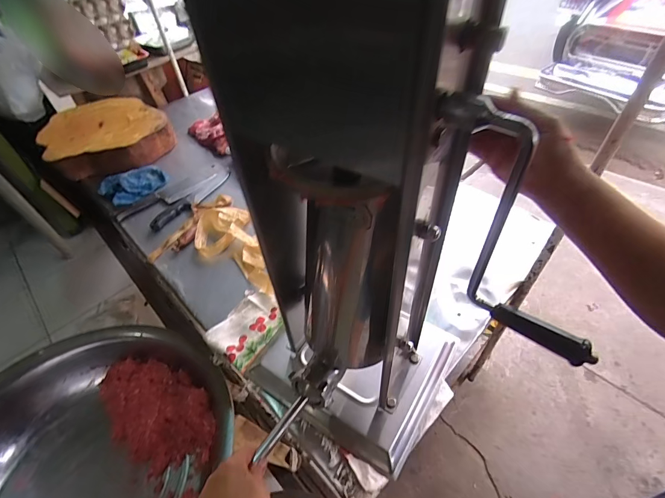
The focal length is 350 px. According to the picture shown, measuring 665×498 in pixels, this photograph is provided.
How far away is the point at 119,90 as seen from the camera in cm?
141.4

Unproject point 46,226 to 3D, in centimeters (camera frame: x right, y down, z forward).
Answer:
(-139.2, -11.0, 169.2)

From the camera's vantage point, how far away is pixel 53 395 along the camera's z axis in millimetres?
821

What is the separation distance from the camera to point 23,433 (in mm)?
789

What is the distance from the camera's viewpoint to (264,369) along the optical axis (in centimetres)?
63.8

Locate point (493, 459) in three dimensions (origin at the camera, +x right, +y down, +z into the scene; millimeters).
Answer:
(535, 704, 1161)

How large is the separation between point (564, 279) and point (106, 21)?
2.20 m

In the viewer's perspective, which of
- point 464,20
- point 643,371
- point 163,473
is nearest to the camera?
point 464,20

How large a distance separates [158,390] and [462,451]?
99.1 cm

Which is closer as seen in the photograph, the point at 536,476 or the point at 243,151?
the point at 243,151

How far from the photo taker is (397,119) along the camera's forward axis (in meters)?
0.34

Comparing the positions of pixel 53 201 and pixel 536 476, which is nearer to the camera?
pixel 536 476

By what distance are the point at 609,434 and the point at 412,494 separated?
709mm

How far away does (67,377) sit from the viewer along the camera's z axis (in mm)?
839

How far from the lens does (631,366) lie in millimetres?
1313

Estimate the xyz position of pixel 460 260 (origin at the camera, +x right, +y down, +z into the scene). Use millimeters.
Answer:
(424, 37, 1154)

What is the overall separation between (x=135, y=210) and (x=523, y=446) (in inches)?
57.77

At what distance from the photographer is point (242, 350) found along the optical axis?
2.212 ft

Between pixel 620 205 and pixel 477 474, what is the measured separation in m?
1.12

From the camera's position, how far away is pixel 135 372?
2.855 ft

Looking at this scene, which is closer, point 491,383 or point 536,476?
point 536,476

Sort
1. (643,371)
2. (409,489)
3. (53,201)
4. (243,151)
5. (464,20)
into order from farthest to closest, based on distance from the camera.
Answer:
1. (53,201)
2. (643,371)
3. (409,489)
4. (243,151)
5. (464,20)

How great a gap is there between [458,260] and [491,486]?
73.0 centimetres
